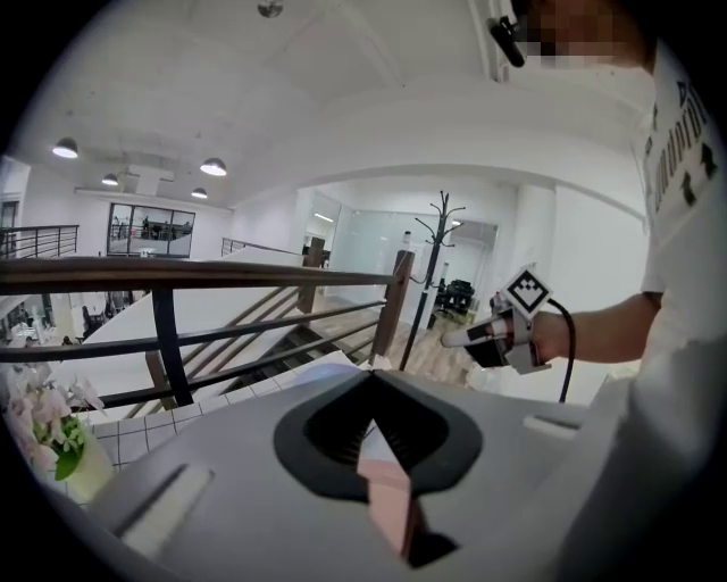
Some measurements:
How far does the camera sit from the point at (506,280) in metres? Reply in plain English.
The distance between the lens and the point at (506,280) is 2.28 m.
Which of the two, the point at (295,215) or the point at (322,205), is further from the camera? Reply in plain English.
Between the point at (295,215) and the point at (322,205), the one lying at greater depth is the point at (322,205).
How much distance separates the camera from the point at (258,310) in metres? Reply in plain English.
In this image, the depth of the point at (258,310) is roughly 1.90 m.
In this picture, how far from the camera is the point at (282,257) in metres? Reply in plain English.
The camera is separated from the point at (282,257) by 2.09 m.
